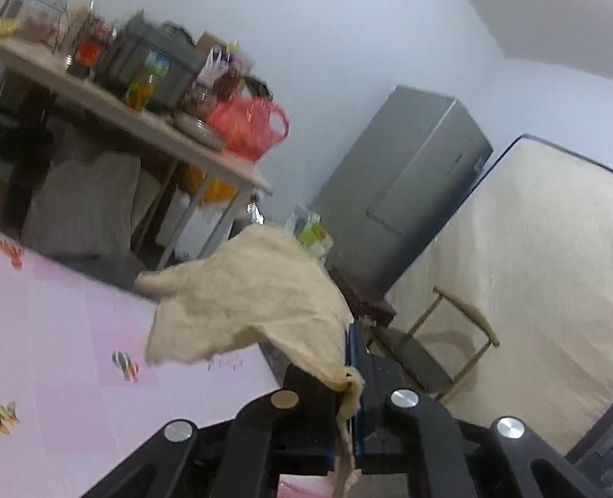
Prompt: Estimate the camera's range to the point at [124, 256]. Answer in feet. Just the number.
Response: 4.3

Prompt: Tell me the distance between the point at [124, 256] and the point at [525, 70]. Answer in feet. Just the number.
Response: 10.3

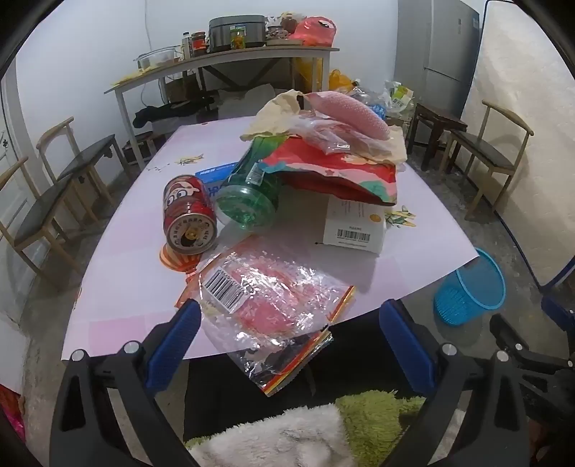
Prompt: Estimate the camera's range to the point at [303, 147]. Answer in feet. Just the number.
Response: 0.8

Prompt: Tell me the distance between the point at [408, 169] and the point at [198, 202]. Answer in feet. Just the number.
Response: 1.2

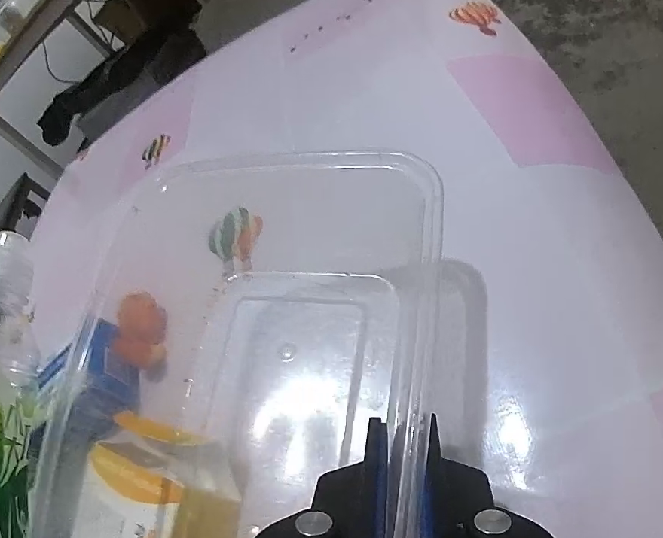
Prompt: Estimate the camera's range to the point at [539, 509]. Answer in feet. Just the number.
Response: 0.4

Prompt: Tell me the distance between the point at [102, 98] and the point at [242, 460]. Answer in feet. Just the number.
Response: 4.1

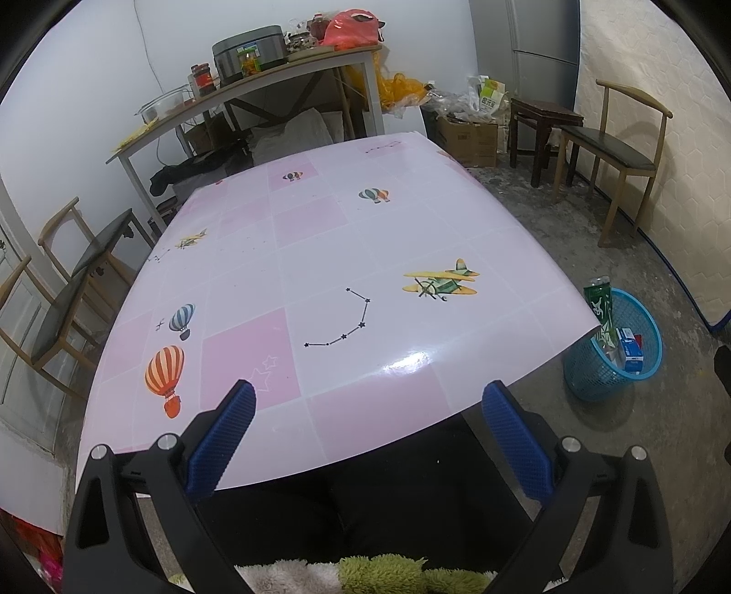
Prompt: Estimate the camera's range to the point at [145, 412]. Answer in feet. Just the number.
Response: 0.7

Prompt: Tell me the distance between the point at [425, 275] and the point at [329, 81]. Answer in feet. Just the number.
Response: 5.8

